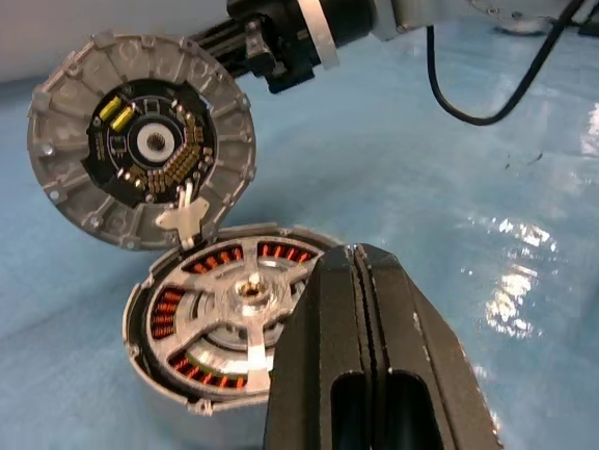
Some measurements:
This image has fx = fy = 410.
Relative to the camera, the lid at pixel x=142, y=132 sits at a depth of 17.4cm.
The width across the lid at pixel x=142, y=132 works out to 8.8cm.
